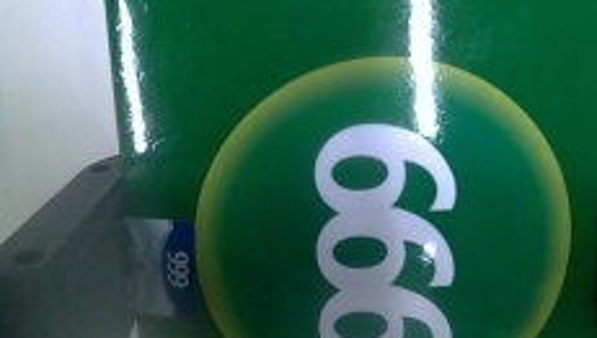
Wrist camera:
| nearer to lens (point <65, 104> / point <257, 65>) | Point <257, 65> |
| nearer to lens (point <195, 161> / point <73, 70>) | Point <195, 161> |
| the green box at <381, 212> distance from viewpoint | 7.8 centimetres |
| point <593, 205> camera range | 7.9 centimetres |
